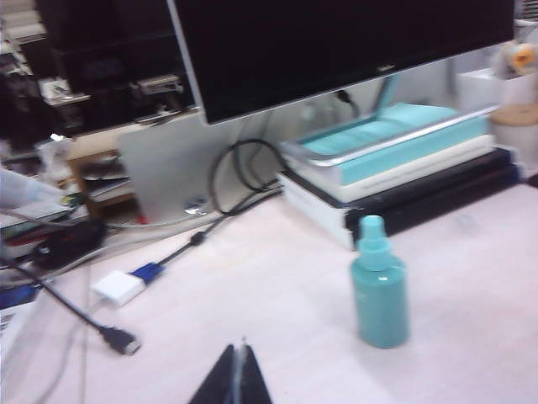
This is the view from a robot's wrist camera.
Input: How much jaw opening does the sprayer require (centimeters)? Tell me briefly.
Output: 4.3 cm
